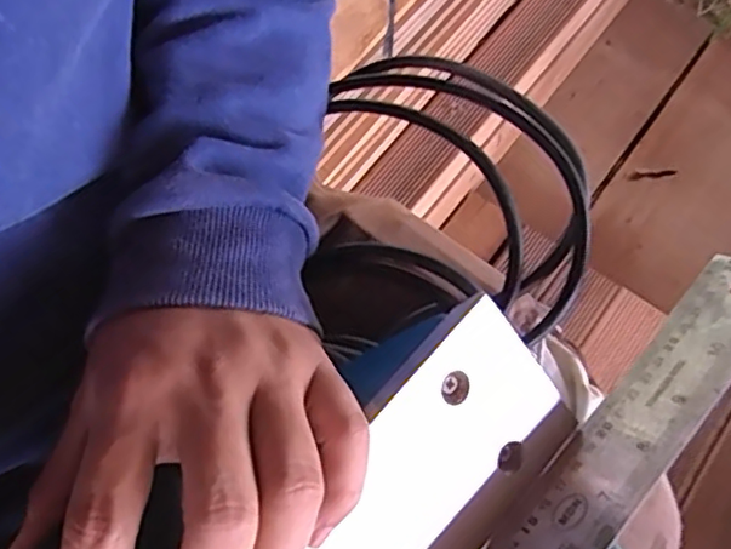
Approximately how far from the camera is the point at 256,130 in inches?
11.33

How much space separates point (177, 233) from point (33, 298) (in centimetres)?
6.9

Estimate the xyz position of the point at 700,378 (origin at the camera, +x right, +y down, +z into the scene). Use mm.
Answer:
(132, 41, 286)

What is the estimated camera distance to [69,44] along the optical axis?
0.228 m

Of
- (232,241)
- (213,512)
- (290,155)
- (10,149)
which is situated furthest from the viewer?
(290,155)

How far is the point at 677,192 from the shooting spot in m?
0.973

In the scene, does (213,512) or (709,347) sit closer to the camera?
(213,512)

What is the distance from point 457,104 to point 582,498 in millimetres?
612

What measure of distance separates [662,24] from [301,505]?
1106 millimetres

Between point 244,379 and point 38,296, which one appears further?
point 38,296

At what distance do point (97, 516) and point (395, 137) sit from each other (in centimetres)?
68.3

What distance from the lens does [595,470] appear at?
27.5 centimetres

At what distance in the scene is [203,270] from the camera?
253mm

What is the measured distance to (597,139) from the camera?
1018 mm

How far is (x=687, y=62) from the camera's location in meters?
1.049

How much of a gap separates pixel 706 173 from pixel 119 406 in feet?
3.128

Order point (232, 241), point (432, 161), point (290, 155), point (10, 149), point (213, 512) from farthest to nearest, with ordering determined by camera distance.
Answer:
point (432, 161), point (290, 155), point (232, 241), point (10, 149), point (213, 512)

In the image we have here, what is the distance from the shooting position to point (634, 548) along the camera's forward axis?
1.113 ft

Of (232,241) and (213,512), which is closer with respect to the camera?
(213,512)

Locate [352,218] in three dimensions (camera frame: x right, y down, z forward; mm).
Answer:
(-8, -31, 380)

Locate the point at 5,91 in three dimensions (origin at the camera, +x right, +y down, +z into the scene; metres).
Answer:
(-0.110, -0.056, 0.206)

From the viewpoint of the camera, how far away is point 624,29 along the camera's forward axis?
3.550 feet

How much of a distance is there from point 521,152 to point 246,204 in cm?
71.5
